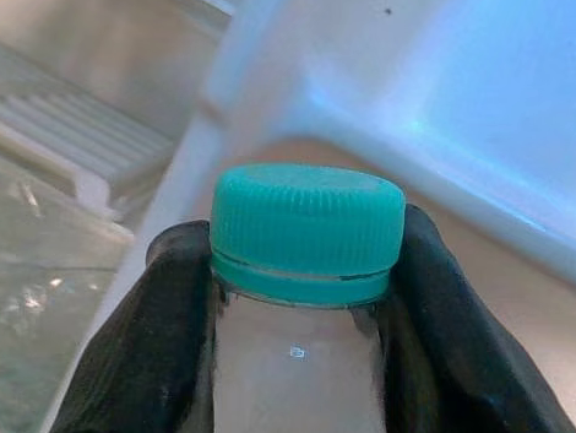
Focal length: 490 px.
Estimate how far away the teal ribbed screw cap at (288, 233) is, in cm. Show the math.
Real size ≈ 2.9 cm
Edge pixels: (211, 227), (400, 244)
Size in pixels = √((400 − 211)² + (244 − 227)²) = 190 px
Depth = focal length × real size ÷ size in pixels = 490 × 2.9 ÷ 190 = 7.5 cm
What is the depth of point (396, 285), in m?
0.075
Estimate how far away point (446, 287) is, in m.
0.067
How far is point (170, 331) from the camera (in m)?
0.063
